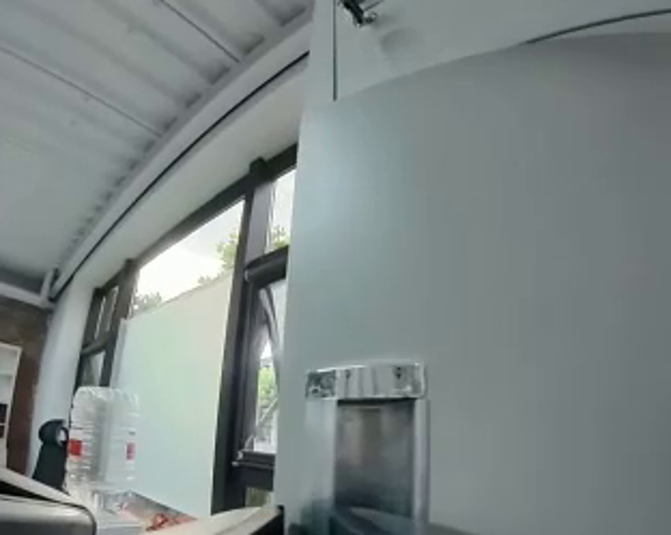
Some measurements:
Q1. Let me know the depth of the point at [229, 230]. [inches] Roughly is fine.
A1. It's roughly 70 in from the lens.

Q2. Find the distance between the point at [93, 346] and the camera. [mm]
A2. The point at [93, 346] sits about 2486 mm away.

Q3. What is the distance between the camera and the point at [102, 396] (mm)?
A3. Around 928 mm.

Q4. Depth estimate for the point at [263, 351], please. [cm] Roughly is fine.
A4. Its depth is about 131 cm.

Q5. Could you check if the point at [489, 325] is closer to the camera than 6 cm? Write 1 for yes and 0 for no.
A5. 0

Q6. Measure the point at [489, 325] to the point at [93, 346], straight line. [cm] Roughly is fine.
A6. Around 336 cm, point to point.

